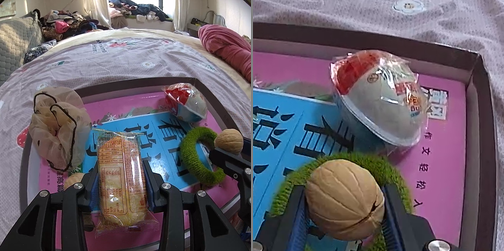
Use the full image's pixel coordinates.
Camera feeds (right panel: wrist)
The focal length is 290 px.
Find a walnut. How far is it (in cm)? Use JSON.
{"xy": [345, 199], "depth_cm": 10.5}
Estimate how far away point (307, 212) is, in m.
0.11
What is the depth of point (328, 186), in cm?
10.8
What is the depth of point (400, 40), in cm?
22.3
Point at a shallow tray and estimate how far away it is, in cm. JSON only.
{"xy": [484, 162], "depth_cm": 15.7}
